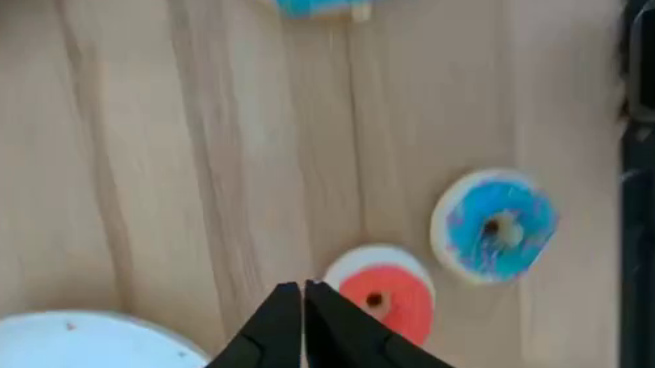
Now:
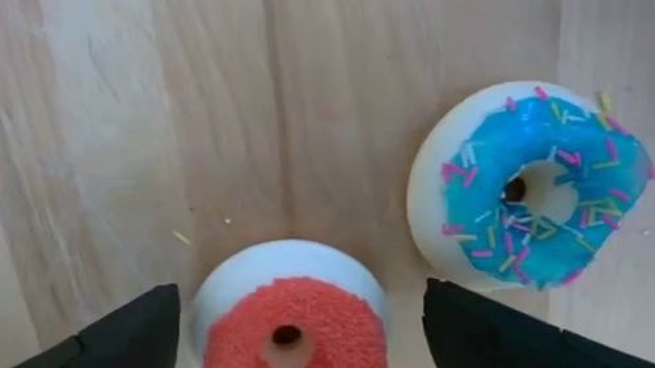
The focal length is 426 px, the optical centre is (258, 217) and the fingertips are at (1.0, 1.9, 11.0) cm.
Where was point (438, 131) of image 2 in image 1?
[446, 196]
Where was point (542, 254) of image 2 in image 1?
[504, 262]
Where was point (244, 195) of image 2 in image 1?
[338, 222]
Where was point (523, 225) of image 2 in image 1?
[493, 247]
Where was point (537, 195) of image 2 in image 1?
[504, 229]
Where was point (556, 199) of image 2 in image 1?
[513, 232]
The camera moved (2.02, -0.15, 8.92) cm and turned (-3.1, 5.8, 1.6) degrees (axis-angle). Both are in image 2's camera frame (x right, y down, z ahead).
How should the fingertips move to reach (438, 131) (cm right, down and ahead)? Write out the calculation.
Match in image 1: (446, 196)
Lens distortion: small
Without the rotation = (446, 196) rotated by (3.1, -5.8, -1.6) degrees = (396, 170)
Disparity in x = 396 - 438 = -42 px
Pixels from centre = 396 - 258 = 138 px
Depth = (focal length * move right - pixels from centre * move ahead) / disparity = (426 * 2.02 - 138 * 8.92) / (-42) = (860.52 - 1230.96) / (-42) = -370.44 / (-42) = 8.8 cm
Right of the camera = (x - centre x) * depth / focal length = (438 - 258) * 8.8 / 426 = 3.7 cm
Down from the camera = (y - centre y) * depth / focal length = (131 - 217) * 8.8 / 426 = -1.8 cm
From the fingertips = (right, down, depth) - fingertips = (3.7, -1.8, 8.8) - (1.0, 1.9, 11.0) = (2.7, -3.7, -2.2) cm
Between the fingers? no
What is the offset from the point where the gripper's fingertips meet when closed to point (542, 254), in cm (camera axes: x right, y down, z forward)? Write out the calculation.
Match in image 1: (504, 262)
Lens distortion: small
Without the rotation = (504, 262) rotated by (3.1, -5.8, -1.6) degrees = (449, 231)
Disparity in x = 449 - 542 = -93 px
Pixels from centre = 449 - 258 = 191 px
Depth = (focal length * move right - pixels from centre * move ahead) / disparity = (426 * 2.02 - 191 * 8.92) / (-93) = (860.52 - 1703.72) / (-93) = -843.2 / (-93) = 9.1 cm
Right of the camera = (x - centre x) * depth / focal length = (542 - 258) * 9.1 / 426 = 6.1 cm
Down from the camera = (y - centre y) * depth / focal length = (254 - 217) * 9.1 / 426 = 0.8 cm
From the fingertips = (right, down, depth) - fingertips = (6.1, 0.8, 9.1) - (1.0, 1.9, 11.0) = (5.1, -1.1, -1.9) cm
Between the fingers? no
